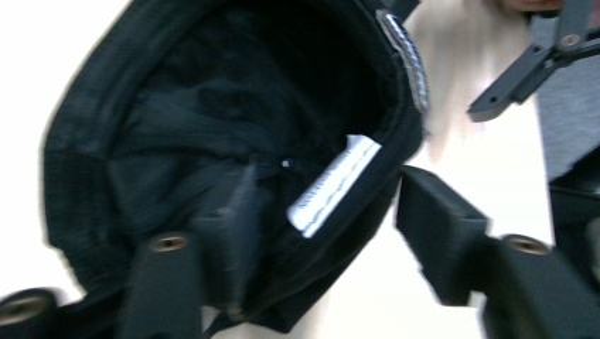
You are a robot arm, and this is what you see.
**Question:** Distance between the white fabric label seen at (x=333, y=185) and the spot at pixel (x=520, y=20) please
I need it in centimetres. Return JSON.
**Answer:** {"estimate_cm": 23.5}

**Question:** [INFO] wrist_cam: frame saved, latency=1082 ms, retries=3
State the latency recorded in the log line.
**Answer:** 1082 ms

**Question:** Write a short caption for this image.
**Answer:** Black cap between robot gripper fingers

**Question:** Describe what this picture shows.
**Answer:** A black fabric cap lies with its inside showing on a pale surface, with dark gripper fingers around it and another mechanical jaw at the upper right.

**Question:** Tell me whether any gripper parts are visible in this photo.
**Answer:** Yes, dark gripper parts are visible.

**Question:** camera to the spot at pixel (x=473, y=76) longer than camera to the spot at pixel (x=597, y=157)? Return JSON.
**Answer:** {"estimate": false}

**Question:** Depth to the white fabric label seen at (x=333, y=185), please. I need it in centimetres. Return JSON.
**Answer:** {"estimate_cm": 10.8}

